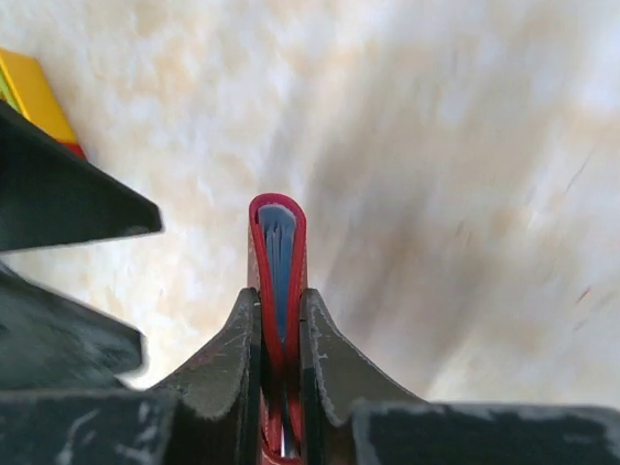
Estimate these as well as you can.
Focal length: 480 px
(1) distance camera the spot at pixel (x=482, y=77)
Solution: 21.1 cm
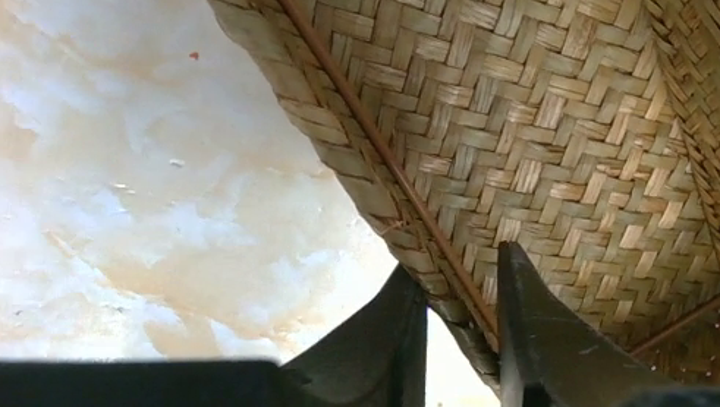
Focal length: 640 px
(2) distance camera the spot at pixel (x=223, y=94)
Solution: 15.8 cm
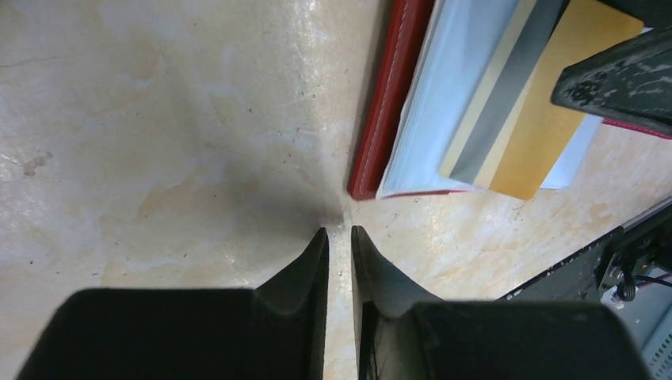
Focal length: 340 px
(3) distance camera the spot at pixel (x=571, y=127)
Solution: 15.4 cm
